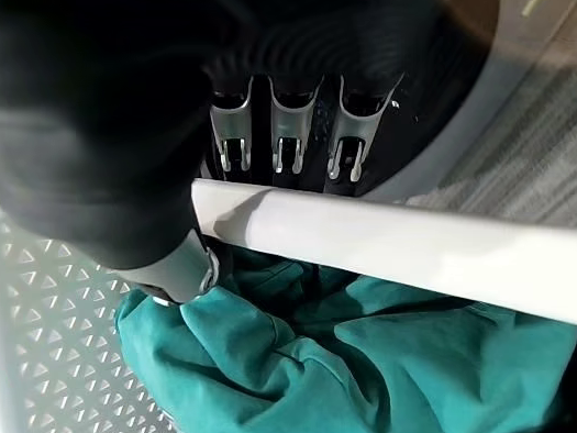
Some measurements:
Tell me the distance from the viewpoint to the spot at pixel <500, 264>. Answer in centimeters.
7.7
What is the distance between the camera and the spot at pixel <399, 321>, in centimeters?
13.0
Please identify which of the spot at pixel <341, 26> and the spot at pixel <175, 326> is nearest the camera.
spot at pixel <341, 26>
What distance is the spot at pixel <170, 135> from the camera at, in centimeters?
6.1
what is distance of the spot at pixel <402, 398> to the camera
Answer in centimeters.
11.4
How much distance separates the camera from the spot at pixel <329, 209>, in centimeters?
9.9
